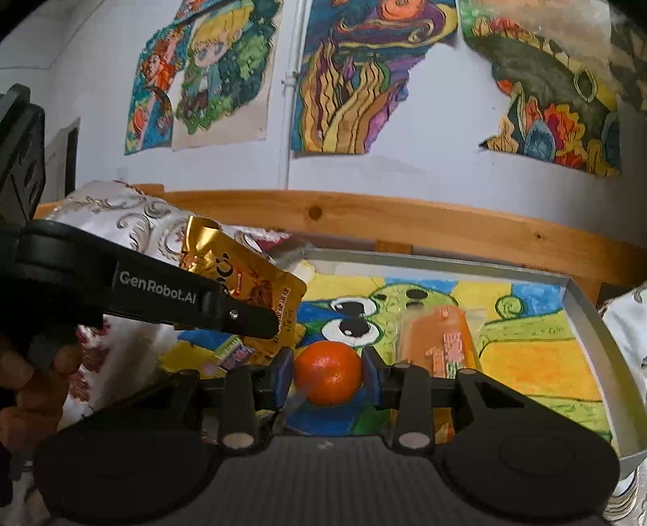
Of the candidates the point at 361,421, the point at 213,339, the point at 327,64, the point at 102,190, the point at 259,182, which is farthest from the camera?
the point at 259,182

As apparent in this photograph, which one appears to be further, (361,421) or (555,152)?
(555,152)

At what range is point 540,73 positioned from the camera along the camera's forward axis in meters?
0.27

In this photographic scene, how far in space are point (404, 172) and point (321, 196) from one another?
12.7cm

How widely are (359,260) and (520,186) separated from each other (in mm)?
250

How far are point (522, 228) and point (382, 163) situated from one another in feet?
0.71

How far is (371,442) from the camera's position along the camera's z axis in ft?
0.18

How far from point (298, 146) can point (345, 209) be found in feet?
0.53

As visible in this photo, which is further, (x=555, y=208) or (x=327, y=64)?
(x=327, y=64)

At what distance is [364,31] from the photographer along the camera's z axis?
1.160 feet

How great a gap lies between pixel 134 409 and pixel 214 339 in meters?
0.20

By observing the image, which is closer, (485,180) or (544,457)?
(544,457)

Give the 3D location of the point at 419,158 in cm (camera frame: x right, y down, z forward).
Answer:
(13.0, -17.3, 38.4)

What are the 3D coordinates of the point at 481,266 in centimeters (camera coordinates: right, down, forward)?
(18.0, -1.8, 31.7)

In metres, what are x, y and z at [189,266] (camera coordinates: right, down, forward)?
(-0.074, -0.008, 0.150)

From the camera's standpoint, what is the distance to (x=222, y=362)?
223 millimetres

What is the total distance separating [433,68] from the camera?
337mm

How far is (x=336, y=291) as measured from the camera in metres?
0.35

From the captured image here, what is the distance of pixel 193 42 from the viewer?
47.4 cm

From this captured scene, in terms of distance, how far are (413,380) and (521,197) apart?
0.38m

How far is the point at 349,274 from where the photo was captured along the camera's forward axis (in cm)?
37.6

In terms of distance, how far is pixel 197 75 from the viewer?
0.49 metres

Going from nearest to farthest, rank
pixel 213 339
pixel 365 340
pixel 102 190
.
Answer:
pixel 213 339
pixel 365 340
pixel 102 190
